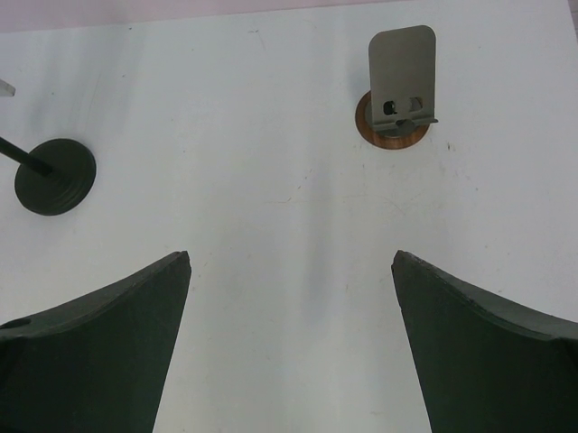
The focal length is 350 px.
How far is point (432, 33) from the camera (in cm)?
35.0
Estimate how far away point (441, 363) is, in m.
0.102
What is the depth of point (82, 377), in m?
0.075
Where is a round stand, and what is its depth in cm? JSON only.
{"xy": [52, 194], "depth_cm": 46.5}
